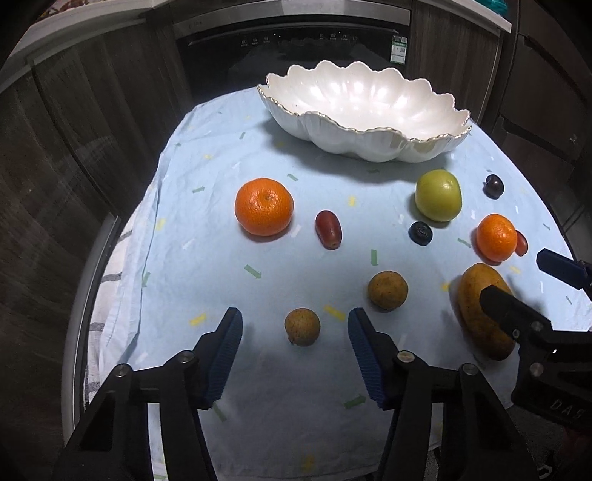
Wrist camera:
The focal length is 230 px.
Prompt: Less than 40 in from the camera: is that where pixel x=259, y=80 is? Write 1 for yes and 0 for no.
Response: 1

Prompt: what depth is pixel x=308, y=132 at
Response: It's roughly 8.2 in from the lens.

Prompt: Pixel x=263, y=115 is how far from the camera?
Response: 12.8 in, roughly.

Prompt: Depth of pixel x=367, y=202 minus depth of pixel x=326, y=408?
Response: Roughly 3.8 in farther from the camera.

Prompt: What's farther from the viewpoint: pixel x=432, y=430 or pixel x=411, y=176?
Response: I think pixel x=411, y=176.

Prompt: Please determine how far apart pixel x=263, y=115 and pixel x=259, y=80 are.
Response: Roughly 11.2 in.

